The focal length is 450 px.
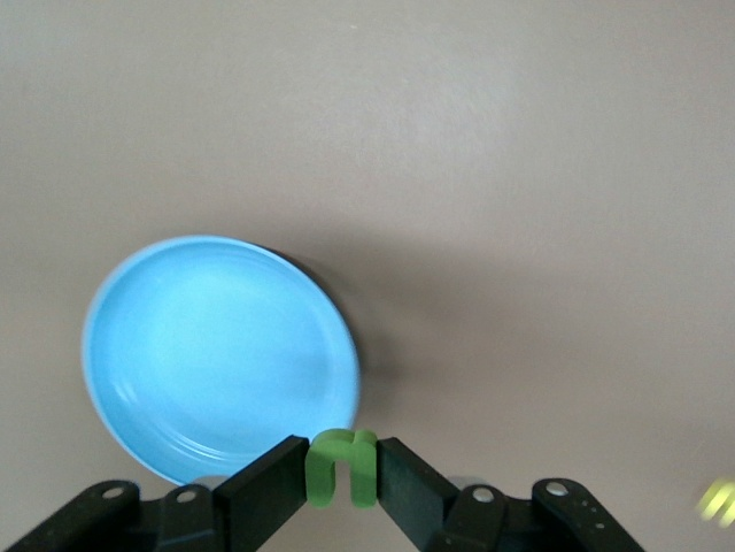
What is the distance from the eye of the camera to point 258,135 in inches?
11.72

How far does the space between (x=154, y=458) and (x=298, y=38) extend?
31.7cm

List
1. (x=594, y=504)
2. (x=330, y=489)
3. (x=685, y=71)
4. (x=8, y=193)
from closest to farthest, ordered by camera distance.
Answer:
(x=594, y=504) < (x=330, y=489) < (x=685, y=71) < (x=8, y=193)

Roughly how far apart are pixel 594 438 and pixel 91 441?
1.306 feet

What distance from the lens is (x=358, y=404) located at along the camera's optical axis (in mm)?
337

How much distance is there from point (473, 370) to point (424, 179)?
0.141m

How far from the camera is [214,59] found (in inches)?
11.35

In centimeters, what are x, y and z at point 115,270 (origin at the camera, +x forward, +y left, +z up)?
(32.8, 18.9, 0.8)

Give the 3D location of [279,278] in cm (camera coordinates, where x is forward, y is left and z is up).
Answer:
(31.0, 6.4, 0.2)

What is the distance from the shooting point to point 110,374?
327 millimetres

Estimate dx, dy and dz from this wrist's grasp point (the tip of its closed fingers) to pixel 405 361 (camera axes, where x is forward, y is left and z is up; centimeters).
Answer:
(16.3, -3.6, 0.3)

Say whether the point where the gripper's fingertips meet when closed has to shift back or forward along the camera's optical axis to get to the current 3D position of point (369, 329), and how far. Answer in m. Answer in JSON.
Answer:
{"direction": "forward", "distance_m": 0.159}

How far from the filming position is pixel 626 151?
284 mm

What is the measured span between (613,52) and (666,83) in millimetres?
38

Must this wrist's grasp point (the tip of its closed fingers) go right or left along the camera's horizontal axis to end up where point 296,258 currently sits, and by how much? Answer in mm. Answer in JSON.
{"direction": "left", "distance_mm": 42}

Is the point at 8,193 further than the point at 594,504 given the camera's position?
Yes

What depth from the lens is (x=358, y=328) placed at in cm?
32.4

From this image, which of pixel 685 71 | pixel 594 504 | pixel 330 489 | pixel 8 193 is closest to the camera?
pixel 594 504

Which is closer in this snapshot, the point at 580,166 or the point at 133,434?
the point at 580,166

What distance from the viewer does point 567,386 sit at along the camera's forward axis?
322 millimetres

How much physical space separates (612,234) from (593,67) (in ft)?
0.349

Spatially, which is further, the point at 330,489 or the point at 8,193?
the point at 8,193

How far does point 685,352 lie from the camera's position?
1.018 feet

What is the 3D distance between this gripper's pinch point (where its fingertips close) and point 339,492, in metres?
0.204

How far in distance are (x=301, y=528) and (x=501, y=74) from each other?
0.374m

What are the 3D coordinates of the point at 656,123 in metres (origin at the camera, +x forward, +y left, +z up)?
(0.279, -0.180, 0.099)

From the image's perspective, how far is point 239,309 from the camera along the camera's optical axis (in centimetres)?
32.1
